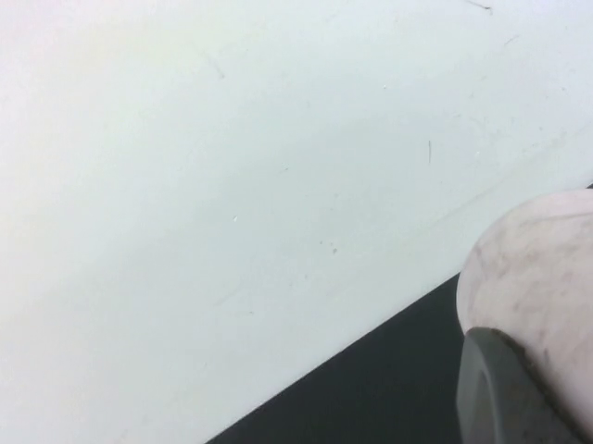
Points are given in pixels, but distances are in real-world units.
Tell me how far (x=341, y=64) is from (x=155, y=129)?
175mm

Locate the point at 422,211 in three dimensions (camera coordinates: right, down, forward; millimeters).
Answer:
(133, -18, 609)

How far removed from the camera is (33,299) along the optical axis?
492 millimetres

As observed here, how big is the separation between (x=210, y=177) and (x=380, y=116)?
0.570 ft

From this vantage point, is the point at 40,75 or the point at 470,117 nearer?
the point at 40,75

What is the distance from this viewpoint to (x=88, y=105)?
0.446m

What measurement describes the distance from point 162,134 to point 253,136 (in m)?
0.079

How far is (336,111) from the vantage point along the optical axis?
1.719 ft

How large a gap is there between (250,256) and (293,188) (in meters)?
0.080

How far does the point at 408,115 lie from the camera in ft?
1.819

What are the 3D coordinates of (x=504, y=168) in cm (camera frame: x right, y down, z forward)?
(22.7, -6.5, 62.6)

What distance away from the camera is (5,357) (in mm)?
502

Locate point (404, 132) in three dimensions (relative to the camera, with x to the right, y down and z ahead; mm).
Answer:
(105, -94, 561)

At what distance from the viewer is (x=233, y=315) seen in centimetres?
57.2

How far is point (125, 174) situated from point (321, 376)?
12.63 inches

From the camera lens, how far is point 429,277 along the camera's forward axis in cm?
65.1

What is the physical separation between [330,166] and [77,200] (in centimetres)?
23.0

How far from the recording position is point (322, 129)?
52.6 cm

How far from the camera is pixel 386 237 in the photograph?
605mm

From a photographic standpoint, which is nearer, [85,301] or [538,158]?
[85,301]

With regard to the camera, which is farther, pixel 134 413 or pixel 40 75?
pixel 134 413
